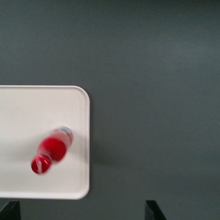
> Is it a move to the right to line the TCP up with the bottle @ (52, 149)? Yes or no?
No.
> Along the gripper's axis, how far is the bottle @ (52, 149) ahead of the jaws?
Roughly 8 in.
